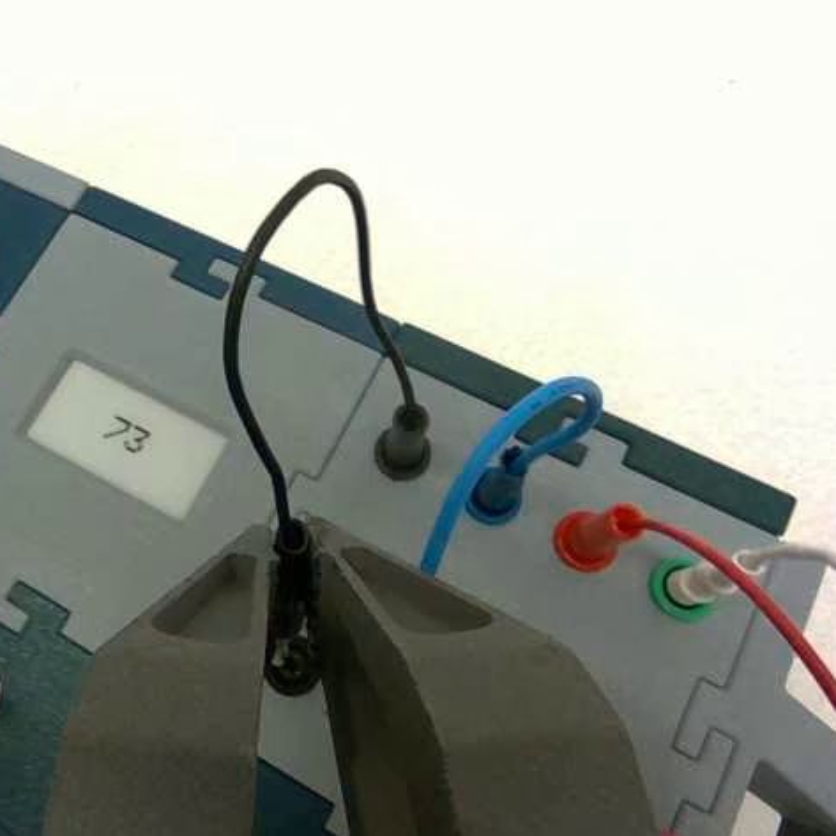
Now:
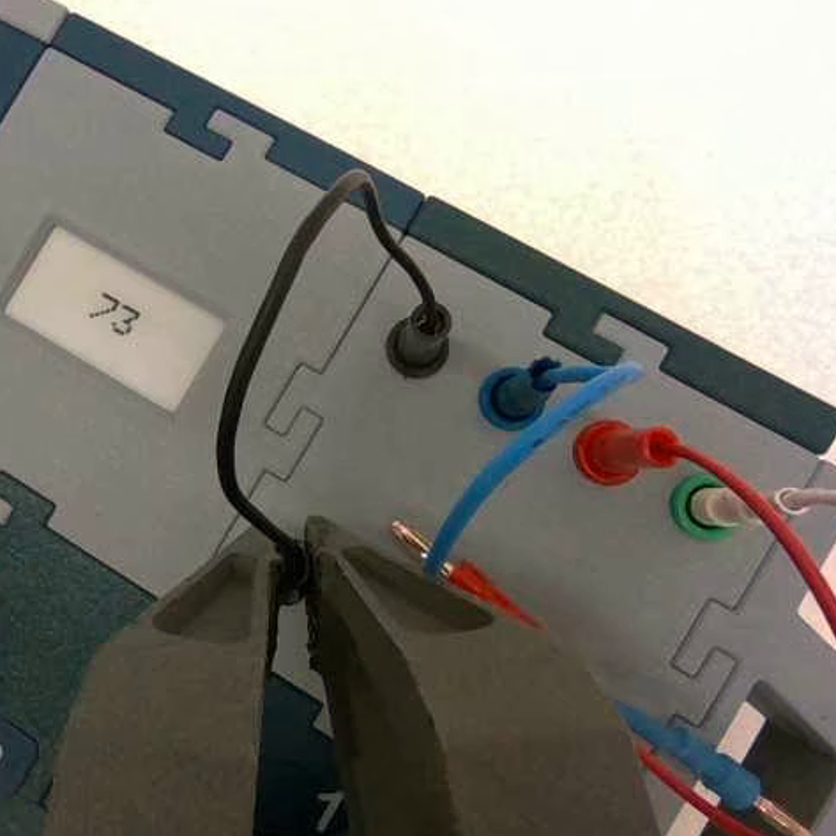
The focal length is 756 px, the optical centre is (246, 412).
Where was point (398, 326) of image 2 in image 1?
[384, 433]
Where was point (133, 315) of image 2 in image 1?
[144, 434]
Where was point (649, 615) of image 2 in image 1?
[644, 698]
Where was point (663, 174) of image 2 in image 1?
[613, 311]
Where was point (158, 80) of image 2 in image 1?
[165, 236]
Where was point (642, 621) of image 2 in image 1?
[638, 703]
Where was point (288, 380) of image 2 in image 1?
[287, 487]
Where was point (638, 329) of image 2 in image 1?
[599, 430]
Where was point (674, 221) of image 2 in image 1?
[628, 351]
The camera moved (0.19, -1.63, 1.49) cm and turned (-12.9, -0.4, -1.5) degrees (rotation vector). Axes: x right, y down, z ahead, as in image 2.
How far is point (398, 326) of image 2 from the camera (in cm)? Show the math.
Same point in image 1: (384, 433)
Lens distortion: small
Without the rotation = (384, 433) rotated by (12.9, 0.4, 1.5) degrees = (394, 265)
Disparity in y = 265 − 326 = -61 px
Pixels from centre = 265 − 412 = -147 px
Depth = (focal length × move down − pixels from centre × move ahead) ÷ disparity = (756 × (-1.63) − (-147) × 1.49) ÷ (-61) = (-1232.28 − (-219.03)) ÷ (-61) = -1013.25 ÷ (-61) = 16.6 cm
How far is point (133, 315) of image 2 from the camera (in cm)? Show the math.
Same point in image 1: (144, 434)
Lens distortion: small
Without the rotation = (144, 434) rotated by (12.9, 0.4, 1.5) degrees = (149, 259)
Disparity in y = 259 − 315 = -56 px
Pixels from centre = 259 − 412 = -153 px
Depth = (focal length × move down − pixels from centre × move ahead) ÷ disparity = (756 × (-1.63) − (-153) × 1.49) ÷ (-56) = (-1232.28 − (-227.97)) ÷ (-56) = -1004.31 ÷ (-56) = 17.9 cm
